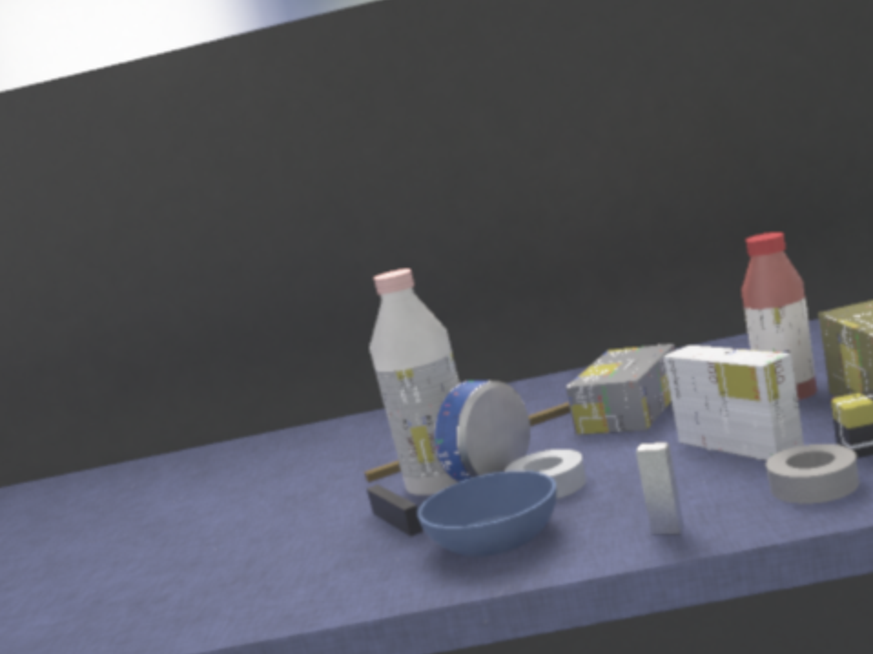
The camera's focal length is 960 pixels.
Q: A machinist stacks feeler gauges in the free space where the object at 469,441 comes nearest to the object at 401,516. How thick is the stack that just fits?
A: 0.044 m
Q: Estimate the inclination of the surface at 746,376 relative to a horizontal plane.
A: 90 deg
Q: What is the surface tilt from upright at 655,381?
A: 1 deg
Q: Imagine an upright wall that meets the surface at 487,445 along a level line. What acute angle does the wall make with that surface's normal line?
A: 90 deg
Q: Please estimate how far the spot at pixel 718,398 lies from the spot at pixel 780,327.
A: 0.122 m
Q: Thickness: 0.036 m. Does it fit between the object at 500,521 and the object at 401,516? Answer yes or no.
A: no
